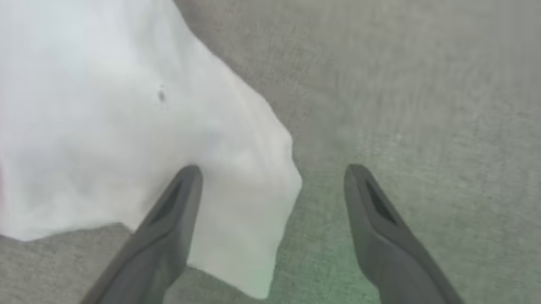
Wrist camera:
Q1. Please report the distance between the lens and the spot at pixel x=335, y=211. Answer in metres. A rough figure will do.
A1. Somewhere near 0.14 metres.

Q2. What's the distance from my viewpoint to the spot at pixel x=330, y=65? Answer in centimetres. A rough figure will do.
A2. The spot at pixel x=330, y=65 sits about 14 centimetres away.

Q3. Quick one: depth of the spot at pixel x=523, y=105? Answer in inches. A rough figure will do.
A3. About 6 inches.

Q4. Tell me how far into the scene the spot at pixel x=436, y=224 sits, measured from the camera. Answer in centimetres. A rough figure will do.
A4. The camera is 14 centimetres from the spot at pixel x=436, y=224.

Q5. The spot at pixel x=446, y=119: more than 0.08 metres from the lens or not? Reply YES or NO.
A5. YES.

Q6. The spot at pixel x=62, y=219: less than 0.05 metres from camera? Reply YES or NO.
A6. NO.

